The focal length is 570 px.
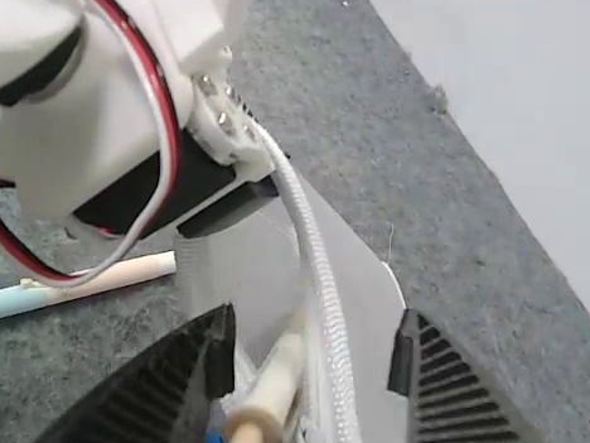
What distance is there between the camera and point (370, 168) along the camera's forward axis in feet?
1.458

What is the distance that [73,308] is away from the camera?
0.262 metres

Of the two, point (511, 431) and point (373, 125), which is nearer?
point (511, 431)

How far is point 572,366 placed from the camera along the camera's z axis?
1.388 feet

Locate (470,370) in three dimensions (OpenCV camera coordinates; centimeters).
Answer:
(3.2, 2.7, 10.5)

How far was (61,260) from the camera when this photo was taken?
0.888 ft

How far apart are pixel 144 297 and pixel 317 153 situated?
0.615ft

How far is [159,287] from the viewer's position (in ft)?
0.950

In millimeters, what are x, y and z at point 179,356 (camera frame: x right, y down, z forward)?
(-22, 26, 109)

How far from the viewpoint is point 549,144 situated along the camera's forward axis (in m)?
0.470

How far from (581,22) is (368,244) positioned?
248 mm

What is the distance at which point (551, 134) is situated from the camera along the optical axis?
1.536 feet

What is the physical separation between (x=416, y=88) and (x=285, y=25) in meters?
0.145

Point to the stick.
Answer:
(264, 405)

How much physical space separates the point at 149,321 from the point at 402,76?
38.6 centimetres

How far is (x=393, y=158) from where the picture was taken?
0.470m

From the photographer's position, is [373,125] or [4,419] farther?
[373,125]

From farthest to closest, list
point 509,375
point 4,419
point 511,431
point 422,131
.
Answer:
point 422,131 > point 509,375 > point 4,419 > point 511,431

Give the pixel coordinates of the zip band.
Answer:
(328,307)
